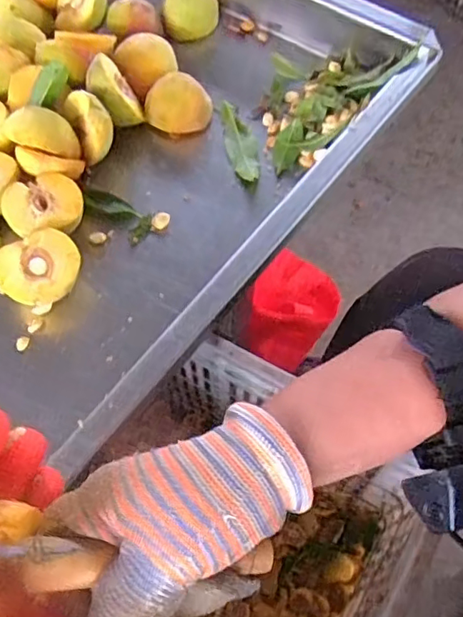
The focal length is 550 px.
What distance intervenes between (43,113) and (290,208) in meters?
0.22

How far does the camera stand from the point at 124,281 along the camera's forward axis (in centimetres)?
45.9

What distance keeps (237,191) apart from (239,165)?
2.9cm

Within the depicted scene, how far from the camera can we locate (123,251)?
0.48 meters

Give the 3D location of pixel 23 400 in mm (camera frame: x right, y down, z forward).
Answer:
(-157, 71, 407)

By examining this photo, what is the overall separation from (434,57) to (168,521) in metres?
0.46

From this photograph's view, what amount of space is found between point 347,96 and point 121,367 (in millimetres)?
311

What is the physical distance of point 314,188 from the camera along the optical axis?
438 mm

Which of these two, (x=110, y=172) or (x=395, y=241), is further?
(x=395, y=241)

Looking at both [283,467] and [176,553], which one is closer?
[176,553]

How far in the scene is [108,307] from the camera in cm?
44.6

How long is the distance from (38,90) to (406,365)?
0.39 m

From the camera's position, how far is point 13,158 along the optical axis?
484 millimetres

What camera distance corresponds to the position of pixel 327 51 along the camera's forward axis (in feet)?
1.94

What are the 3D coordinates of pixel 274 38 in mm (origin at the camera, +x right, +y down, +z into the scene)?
(43, -266, 606)

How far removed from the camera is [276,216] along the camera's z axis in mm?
422

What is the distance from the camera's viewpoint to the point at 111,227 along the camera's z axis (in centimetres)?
48.4

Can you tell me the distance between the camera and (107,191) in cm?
50.2

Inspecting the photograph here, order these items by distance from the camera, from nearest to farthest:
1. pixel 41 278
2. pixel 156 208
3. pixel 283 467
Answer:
pixel 283 467, pixel 41 278, pixel 156 208

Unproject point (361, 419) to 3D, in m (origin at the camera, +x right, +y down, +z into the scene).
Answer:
(0.062, 0.054, 0.259)

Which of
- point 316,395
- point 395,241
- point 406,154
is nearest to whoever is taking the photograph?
point 316,395

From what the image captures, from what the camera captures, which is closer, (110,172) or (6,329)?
(6,329)

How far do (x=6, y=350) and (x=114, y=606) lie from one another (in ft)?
0.87
